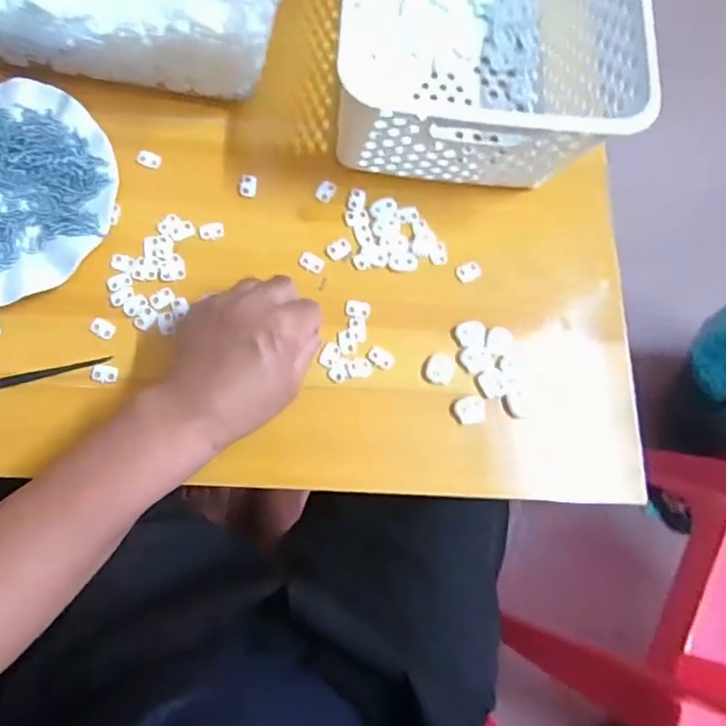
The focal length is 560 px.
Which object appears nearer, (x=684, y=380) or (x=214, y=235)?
(x=214, y=235)

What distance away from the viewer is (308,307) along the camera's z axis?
0.37 m

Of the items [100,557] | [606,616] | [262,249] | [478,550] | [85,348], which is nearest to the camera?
[100,557]

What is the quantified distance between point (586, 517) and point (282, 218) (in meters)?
0.86

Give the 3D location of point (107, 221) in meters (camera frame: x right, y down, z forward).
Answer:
(-0.196, -0.109, 0.395)

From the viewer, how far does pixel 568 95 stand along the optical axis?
0.47 m

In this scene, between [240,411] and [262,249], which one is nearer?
[240,411]

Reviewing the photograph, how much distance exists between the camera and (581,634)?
1.08 meters

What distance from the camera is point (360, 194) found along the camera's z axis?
18.08 inches

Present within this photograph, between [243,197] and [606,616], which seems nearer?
[243,197]

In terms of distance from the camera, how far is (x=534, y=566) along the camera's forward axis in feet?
3.68

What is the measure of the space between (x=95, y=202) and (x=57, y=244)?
0.145ft

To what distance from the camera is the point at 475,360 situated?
453mm

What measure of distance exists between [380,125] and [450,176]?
0.297ft

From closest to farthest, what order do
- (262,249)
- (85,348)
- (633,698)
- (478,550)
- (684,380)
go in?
(85,348), (262,249), (478,550), (633,698), (684,380)

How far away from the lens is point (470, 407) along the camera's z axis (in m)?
0.44

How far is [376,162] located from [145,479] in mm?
293

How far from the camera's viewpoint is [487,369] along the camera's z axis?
0.45 meters

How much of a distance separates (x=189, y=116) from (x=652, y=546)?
95.6 centimetres

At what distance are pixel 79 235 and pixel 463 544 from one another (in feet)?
1.33

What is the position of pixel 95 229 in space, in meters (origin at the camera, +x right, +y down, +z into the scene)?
(-0.205, -0.103, 0.393)

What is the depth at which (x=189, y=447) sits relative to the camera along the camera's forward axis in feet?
1.08

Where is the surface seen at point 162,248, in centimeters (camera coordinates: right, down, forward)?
(-15.9, -9.2, 41.7)
